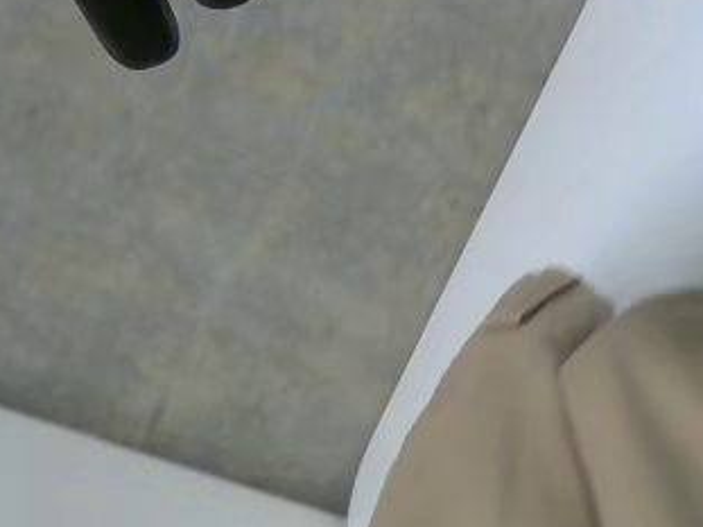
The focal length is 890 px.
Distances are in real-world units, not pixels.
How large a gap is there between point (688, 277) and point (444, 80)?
29.3cm

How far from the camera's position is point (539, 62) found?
0.55 m

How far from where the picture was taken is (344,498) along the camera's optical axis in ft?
2.05

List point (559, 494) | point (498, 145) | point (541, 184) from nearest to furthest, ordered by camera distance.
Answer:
point (559, 494)
point (541, 184)
point (498, 145)

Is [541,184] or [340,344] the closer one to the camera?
[541,184]

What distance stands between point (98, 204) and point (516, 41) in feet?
0.89

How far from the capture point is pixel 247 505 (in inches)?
22.69

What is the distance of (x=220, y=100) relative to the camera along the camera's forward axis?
0.55 meters

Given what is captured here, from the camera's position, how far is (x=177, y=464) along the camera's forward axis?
0.61 m

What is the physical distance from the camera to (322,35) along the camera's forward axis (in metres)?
0.54

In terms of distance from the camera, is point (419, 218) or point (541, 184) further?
point (419, 218)

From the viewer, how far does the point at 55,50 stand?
53.3 centimetres

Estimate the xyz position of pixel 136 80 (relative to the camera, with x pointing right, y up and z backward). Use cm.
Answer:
(-12.2, 10.6, -53.9)

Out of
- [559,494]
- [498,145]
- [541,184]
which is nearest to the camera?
[559,494]

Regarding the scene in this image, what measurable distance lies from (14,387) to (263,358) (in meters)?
0.15

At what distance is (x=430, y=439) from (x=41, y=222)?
1.163 feet

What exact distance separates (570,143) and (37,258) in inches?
12.85

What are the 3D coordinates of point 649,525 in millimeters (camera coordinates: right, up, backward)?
(63, -56, -180)

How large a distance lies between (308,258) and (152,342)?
112mm

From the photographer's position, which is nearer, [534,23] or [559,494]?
[559,494]

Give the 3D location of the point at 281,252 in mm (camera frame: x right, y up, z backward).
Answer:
(-42, 7, -573)

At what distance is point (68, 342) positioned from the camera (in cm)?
58.2

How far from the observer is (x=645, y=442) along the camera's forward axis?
0.19 metres
